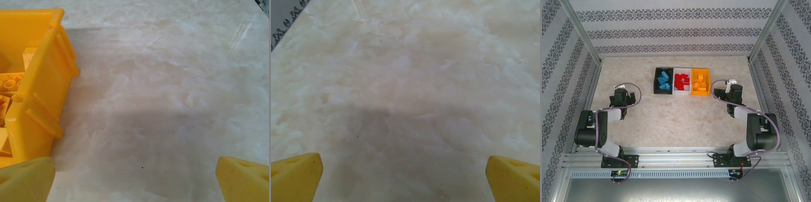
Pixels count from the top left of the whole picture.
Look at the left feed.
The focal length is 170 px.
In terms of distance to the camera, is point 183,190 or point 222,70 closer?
point 183,190

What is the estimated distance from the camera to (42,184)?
3.24 inches

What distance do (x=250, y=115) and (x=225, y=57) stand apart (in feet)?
0.321

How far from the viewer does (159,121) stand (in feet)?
0.638

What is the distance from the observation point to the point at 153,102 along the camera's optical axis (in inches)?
8.19

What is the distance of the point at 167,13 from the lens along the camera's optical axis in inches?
12.20

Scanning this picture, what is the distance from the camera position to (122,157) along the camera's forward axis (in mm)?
174

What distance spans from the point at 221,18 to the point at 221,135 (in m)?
0.232

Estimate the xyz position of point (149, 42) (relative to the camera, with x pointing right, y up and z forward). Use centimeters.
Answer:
(2.4, 9.8, 26.9)

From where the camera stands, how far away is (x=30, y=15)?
0.608ft

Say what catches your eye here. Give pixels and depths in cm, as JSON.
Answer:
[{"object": "orange bin", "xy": [39, 92], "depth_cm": 14.5}, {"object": "orange-yellow rectangular plastic bin", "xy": [42, 84], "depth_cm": 14.9}]

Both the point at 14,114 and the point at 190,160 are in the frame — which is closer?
the point at 14,114

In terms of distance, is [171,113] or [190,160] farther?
[171,113]

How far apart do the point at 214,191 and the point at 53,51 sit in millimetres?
208

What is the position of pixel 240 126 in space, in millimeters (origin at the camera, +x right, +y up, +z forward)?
(121, -27, 187)

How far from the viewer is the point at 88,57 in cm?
25.6

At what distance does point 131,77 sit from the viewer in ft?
0.758

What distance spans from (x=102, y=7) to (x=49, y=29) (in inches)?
7.87
